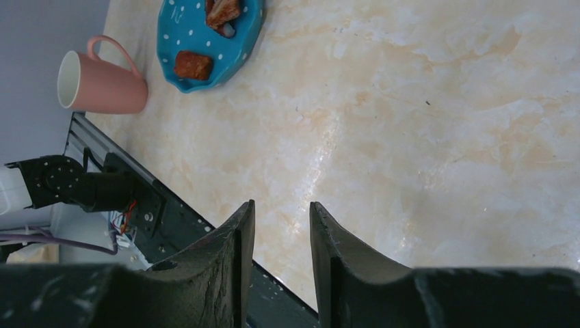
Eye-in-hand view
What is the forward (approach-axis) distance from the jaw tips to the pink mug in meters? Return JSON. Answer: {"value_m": 0.28}
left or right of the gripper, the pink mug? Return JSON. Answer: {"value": "left"}
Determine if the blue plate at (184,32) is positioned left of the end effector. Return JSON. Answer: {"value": true}
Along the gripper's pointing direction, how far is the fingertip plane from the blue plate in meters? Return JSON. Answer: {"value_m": 0.34}
